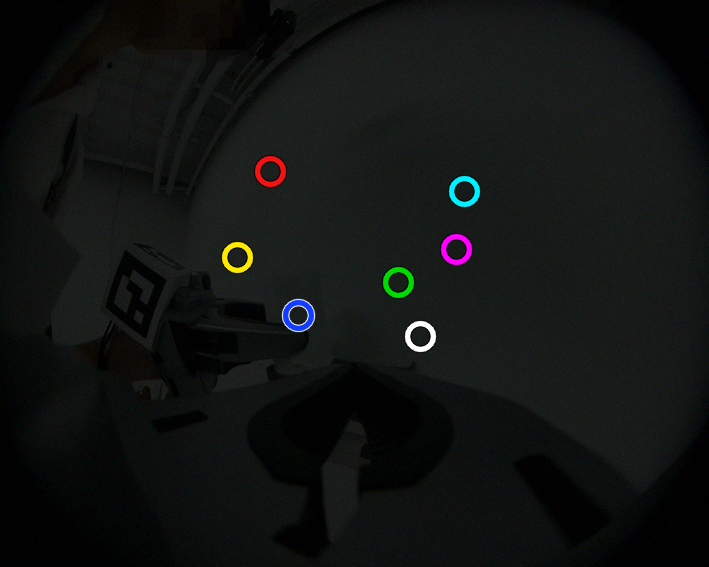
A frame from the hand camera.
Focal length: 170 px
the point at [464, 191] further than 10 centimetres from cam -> Yes
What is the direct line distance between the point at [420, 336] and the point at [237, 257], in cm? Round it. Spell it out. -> Forty-nine centimetres
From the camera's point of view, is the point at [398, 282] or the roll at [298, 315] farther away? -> The point at [398, 282]
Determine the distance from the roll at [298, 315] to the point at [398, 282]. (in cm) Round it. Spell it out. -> Twelve centimetres
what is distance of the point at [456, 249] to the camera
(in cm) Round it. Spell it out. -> Seventeen centimetres
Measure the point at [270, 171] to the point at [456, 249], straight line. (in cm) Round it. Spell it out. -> Forty-six centimetres
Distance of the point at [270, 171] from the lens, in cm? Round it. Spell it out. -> Thirty-seven centimetres
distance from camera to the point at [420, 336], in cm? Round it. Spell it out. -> Eighteen centimetres
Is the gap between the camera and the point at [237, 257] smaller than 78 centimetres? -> Yes
